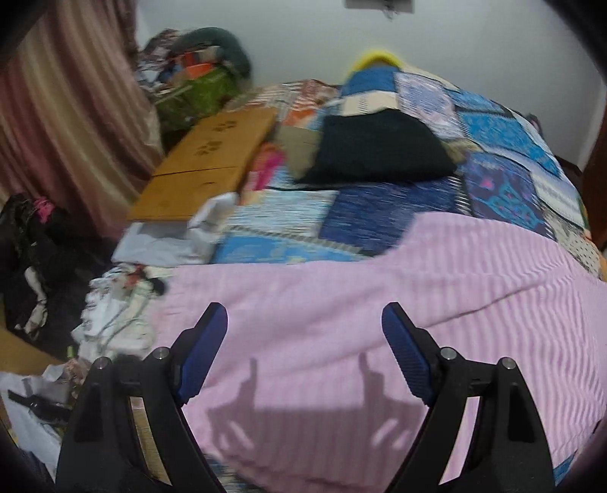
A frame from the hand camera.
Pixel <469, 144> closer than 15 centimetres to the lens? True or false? False.
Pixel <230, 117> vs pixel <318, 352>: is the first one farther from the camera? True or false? True.
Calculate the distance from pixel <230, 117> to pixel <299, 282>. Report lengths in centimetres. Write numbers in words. Seventy-seven centimetres.
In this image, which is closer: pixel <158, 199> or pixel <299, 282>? Pixel <299, 282>.
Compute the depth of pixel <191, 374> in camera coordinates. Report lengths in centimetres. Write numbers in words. Seven centimetres.
